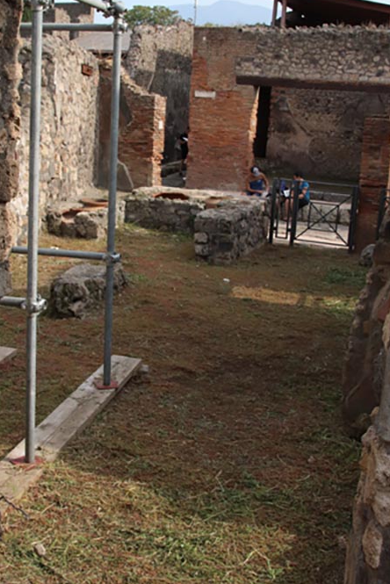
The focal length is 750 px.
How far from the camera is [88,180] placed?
46.4 feet

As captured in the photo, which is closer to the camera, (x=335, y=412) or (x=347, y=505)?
(x=347, y=505)

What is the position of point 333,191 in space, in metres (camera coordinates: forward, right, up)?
(21.47, 3.96, 2.90)

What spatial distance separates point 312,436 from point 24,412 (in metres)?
1.92

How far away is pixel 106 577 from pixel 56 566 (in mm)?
232

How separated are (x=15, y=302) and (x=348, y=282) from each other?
22.4 ft

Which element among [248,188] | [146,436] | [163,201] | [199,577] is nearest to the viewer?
[199,577]

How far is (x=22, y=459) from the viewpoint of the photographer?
168 inches

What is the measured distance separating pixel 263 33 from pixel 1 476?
14.9 m

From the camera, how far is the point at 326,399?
5730 millimetres

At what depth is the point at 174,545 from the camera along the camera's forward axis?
3.58m

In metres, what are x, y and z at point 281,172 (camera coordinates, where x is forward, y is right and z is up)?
(23.70, 2.75, 3.80)

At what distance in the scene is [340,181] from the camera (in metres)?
23.4

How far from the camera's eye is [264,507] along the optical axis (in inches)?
159

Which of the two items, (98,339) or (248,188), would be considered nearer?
(98,339)

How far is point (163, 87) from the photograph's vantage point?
24.0 meters

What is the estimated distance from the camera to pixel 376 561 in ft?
7.05

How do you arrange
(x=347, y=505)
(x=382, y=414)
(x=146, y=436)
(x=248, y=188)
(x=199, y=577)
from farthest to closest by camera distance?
(x=248, y=188)
(x=146, y=436)
(x=347, y=505)
(x=199, y=577)
(x=382, y=414)

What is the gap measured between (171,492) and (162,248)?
7.43 meters

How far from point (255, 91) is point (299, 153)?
6.66 meters

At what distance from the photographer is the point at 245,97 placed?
1760 cm

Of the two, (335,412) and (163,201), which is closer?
(335,412)

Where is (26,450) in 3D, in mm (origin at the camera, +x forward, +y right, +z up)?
(4215, -951, -897)
